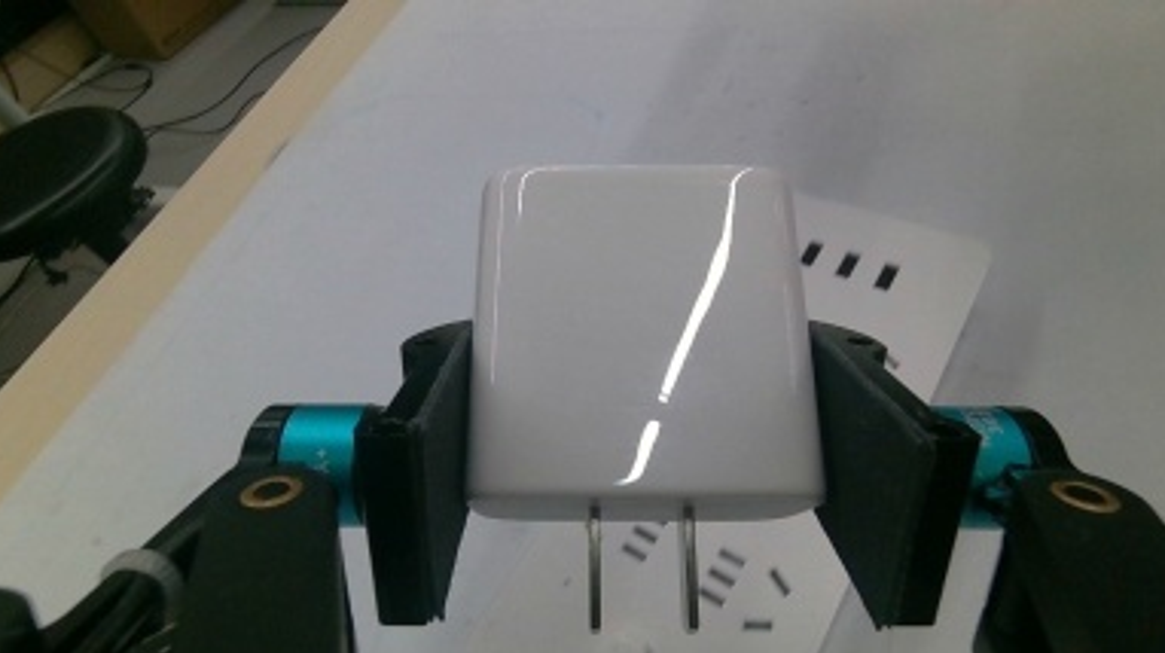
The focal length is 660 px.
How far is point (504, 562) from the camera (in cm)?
23.0
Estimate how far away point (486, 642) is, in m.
0.19
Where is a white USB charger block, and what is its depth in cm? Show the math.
Pixel: (645, 419)
Endpoints: (477, 344), (806, 344)
Span in pixels = 806 - 477 = 329 px
Physical span ~ 4.9 cm
Distance from the camera = focal length * physical span / span in pixels = 660 * 4.9 / 329 = 9.8 cm
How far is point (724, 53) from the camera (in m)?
0.39
